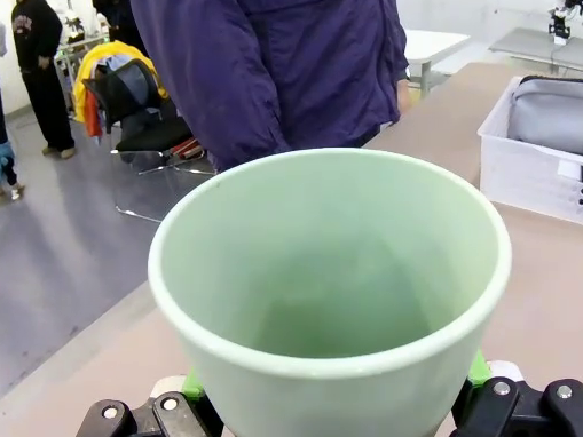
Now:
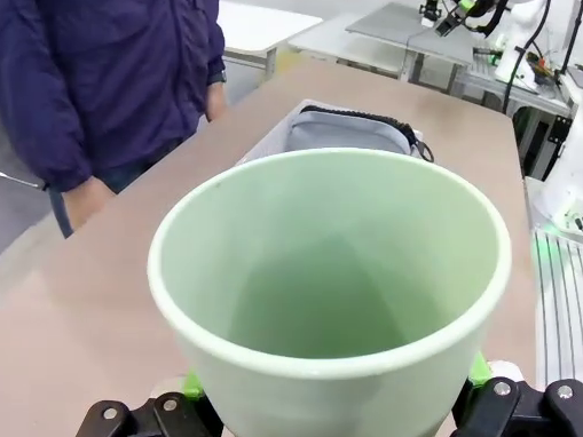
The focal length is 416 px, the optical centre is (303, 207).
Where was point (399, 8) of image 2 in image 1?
[527, 31]
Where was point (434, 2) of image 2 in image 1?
[562, 20]
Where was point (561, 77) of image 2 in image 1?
out of view
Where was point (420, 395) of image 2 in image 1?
on the gripper
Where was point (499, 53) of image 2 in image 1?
out of view
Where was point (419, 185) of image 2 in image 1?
moved
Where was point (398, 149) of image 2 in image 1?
out of view
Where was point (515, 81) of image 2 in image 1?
out of view
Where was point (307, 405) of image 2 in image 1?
on the gripper
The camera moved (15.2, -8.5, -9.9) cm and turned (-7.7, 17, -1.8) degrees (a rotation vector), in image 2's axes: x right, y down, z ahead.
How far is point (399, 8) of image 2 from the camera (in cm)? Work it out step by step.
In image 1: (527, 31)
Lens distortion: too large to triangulate
Depth ≈ 245.1 cm
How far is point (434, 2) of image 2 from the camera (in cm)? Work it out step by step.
In image 1: (562, 20)
Lens distortion: too large to triangulate
Depth ≈ 221.6 cm
